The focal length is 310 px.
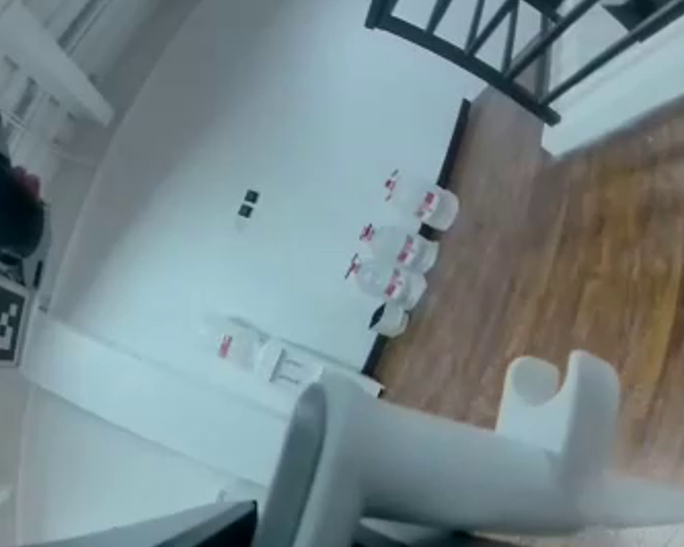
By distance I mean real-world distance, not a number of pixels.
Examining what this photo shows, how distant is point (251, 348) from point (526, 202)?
1776mm

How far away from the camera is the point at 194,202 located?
7.309 ft

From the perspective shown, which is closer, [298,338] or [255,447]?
[255,447]

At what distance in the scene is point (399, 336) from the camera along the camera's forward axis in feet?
7.164

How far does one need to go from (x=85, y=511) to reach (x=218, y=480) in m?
1.441

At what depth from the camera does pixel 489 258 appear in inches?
61.77

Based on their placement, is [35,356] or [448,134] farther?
[448,134]

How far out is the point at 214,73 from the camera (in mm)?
2349

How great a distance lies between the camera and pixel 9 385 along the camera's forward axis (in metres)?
1.655

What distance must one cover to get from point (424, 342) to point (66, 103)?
3046mm

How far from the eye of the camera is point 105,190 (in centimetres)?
208.3

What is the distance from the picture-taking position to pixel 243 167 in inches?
91.59

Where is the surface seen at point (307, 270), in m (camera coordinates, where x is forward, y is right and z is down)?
(2.342, -0.257, -0.027)

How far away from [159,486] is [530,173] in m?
3.305

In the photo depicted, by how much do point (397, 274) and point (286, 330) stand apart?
0.891 metres

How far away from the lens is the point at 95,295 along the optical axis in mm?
1984

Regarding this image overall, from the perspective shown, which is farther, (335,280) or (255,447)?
(335,280)

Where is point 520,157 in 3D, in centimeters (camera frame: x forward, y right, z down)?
(164.1, 96.2, -65.1)

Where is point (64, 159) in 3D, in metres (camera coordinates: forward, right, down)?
(1.997, -2.202, -1.103)

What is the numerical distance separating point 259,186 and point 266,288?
0.785 meters

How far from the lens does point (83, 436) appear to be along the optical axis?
1.769 meters
